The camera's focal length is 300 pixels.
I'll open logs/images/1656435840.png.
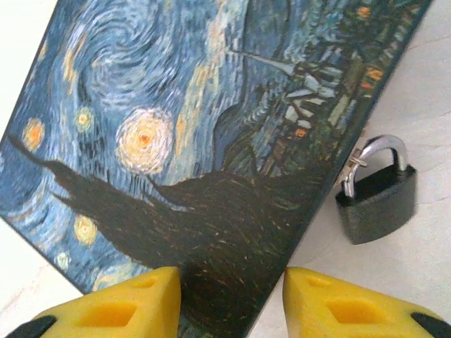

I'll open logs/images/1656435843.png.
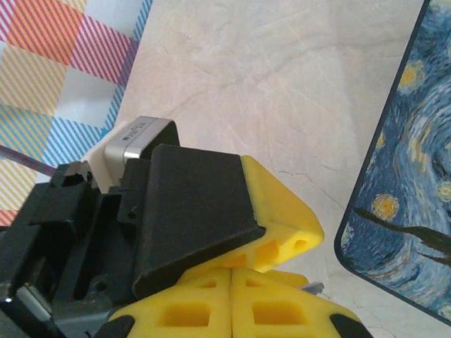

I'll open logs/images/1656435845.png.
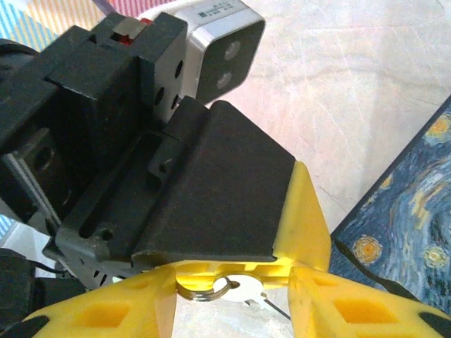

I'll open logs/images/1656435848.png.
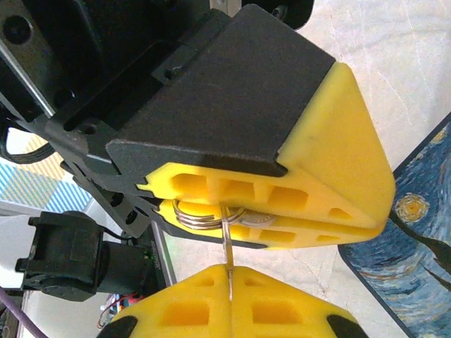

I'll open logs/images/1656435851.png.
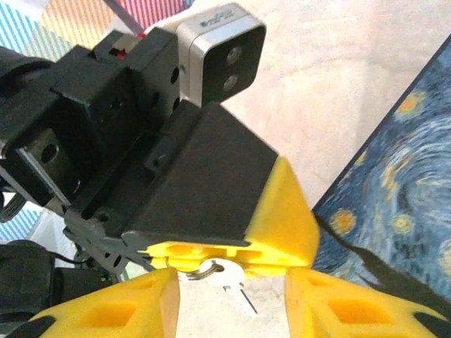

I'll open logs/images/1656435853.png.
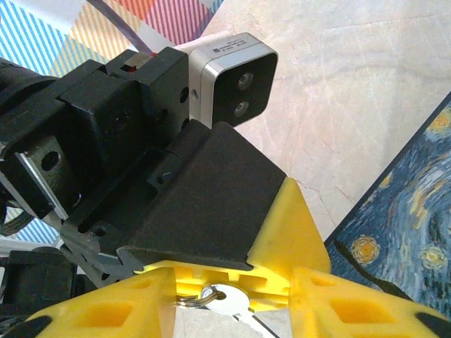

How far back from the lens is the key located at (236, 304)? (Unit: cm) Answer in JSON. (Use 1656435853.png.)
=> {"answer_cm": 10.5}
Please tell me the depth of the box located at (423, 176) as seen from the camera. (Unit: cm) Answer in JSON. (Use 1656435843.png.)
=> {"answer_cm": 14.6}
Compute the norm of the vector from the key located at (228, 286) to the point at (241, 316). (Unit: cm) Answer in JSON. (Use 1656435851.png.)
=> {"answer_cm": 16.0}
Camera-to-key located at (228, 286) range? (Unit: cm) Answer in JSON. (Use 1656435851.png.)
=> {"answer_cm": 12.7}
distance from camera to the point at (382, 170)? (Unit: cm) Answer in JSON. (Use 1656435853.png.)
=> {"answer_cm": 22.6}
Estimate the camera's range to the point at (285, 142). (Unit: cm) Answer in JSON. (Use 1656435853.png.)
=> {"answer_cm": 30.2}
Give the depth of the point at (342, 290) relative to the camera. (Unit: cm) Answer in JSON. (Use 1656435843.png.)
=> {"answer_cm": 23.6}
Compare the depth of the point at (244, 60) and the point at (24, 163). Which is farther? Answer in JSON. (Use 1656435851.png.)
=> {"answer": "point at (244, 60)"}
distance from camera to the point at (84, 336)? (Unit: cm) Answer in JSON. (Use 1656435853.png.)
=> {"answer_cm": 5.8}
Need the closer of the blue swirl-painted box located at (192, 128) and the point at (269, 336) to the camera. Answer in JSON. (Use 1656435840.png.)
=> {"answer": "blue swirl-painted box located at (192, 128)"}
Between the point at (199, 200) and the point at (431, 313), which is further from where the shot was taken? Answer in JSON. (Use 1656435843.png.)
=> {"answer": "point at (431, 313)"}
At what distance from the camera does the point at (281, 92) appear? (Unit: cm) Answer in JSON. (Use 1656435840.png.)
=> {"answer_cm": 8.9}
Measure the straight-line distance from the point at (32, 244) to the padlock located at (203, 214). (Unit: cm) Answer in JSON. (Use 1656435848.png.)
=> {"answer_cm": 30.1}
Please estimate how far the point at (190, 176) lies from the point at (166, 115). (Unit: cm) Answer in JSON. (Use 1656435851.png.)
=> {"answer_cm": 3.7}
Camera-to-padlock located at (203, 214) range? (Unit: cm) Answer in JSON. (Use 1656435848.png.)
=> {"answer_cm": 8.3}
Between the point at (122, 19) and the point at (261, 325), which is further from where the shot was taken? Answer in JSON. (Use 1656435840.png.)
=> {"answer": "point at (261, 325)"}
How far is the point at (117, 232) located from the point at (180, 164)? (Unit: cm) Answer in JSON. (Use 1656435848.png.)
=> {"answer_cm": 50.8}
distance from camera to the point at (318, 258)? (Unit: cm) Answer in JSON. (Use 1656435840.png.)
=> {"answer_cm": 15.2}
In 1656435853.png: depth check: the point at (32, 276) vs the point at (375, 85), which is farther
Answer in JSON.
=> {"answer": "point at (32, 276)"}
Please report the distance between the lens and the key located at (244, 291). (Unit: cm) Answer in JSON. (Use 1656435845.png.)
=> {"answer_cm": 10.3}
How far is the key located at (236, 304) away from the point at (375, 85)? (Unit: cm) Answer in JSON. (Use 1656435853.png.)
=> {"answer_cm": 22.4}
